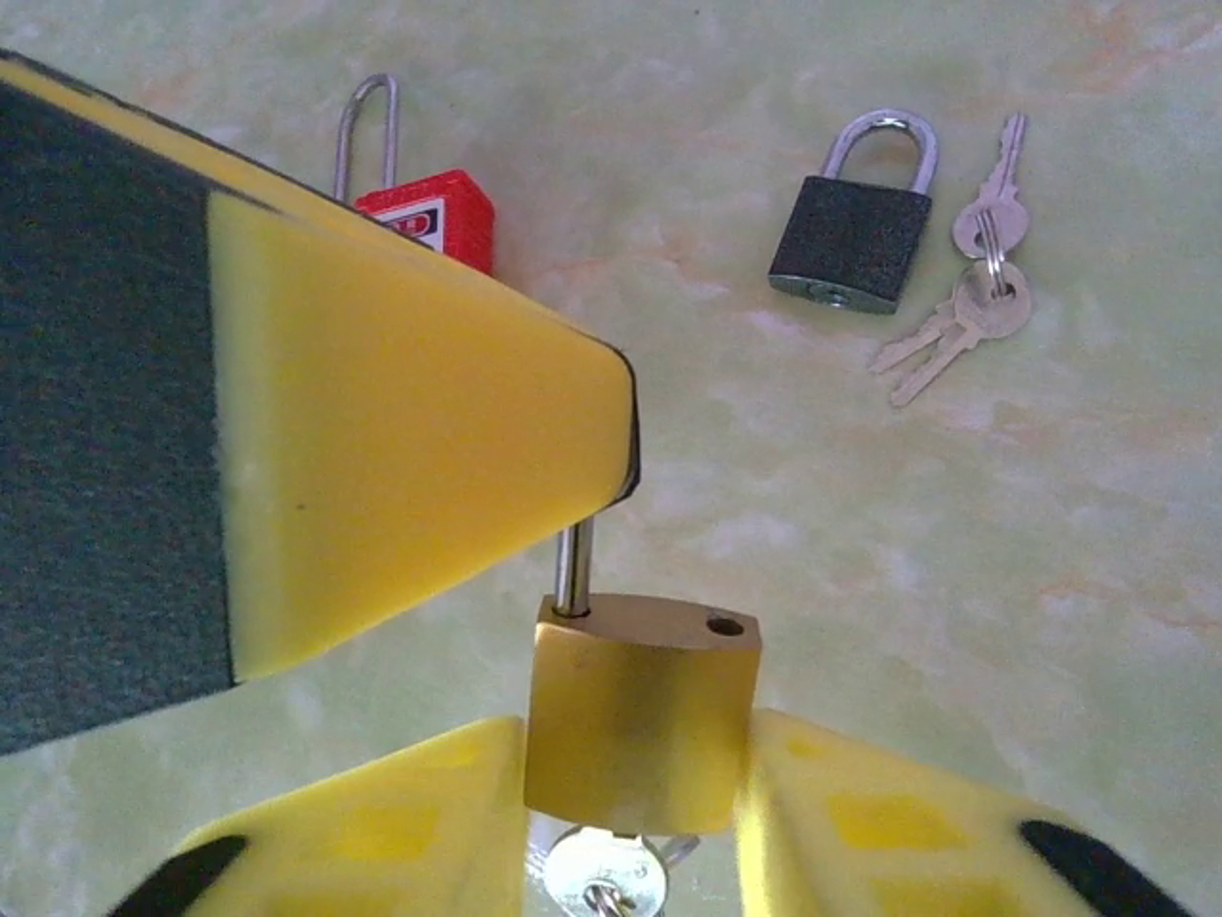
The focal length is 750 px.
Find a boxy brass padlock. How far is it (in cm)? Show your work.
Position in the image: (642, 686)
Opposite edges: (535, 668), (752, 698)
Apparent size = √((752 − 535)² + (698 − 668)²) = 219 px
Real size ≈ 2.4 cm
Distance = focal length × real size ÷ apparent size = 750 × 2.4 ÷ 219 = 8.2 cm
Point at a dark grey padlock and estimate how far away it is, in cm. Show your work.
Position in the image: (850, 239)
Opposite edges: (801, 186), (922, 229)
Apparent size = √((922 − 801)² + (229 − 186)²) = 128 px
Real size ≈ 3.1 cm
Distance = focal length × real size ÷ apparent size = 750 × 3.1 ÷ 128 = 18.2 cm
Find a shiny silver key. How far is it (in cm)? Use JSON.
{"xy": [999, 191], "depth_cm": 17.8}
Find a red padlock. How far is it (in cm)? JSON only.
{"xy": [443, 211], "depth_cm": 21.2}
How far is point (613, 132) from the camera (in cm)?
22.2
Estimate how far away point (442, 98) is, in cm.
24.9
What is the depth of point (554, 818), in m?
0.082
